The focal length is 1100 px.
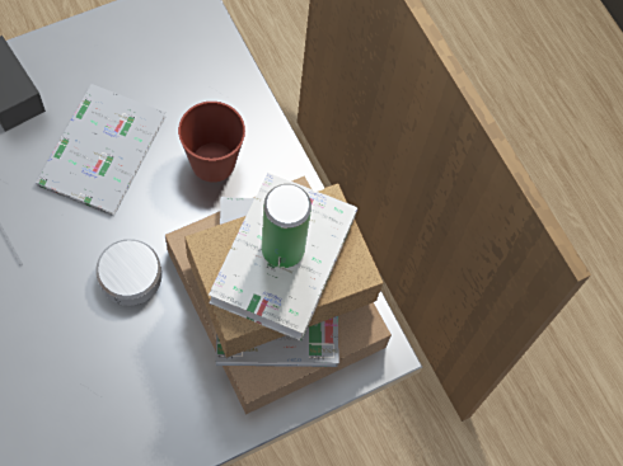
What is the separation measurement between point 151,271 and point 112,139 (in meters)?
0.22

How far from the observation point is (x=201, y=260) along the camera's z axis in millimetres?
1352

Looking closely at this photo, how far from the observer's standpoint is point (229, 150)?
1.57 m

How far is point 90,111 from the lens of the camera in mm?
1574

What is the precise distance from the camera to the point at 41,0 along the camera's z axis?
2.44m

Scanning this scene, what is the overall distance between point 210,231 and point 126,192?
225 millimetres

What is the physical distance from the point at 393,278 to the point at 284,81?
0.53 meters

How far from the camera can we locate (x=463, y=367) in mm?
1990

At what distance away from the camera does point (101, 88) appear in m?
1.59

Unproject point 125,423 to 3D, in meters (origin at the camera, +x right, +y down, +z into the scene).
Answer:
(-0.238, 0.244, 1.419)

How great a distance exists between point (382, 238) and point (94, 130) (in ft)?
2.42

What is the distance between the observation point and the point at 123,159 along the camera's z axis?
5.079ft

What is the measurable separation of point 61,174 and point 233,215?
0.26 m

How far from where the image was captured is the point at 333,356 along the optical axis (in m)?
1.39

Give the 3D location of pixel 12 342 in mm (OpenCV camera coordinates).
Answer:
(-391, 143, 1451)

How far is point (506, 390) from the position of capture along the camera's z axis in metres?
2.17

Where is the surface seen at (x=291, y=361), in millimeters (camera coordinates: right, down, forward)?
(-25, 161, 1384)
